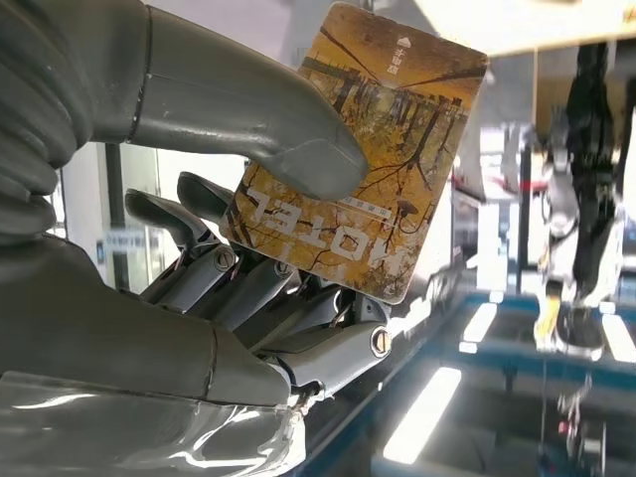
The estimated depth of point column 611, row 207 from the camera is 1.79 metres.
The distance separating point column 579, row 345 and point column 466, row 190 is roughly 1.67 metres.
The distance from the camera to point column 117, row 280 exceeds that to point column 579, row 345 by 1.45 metres.
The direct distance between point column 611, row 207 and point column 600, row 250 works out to 0.20 metres.
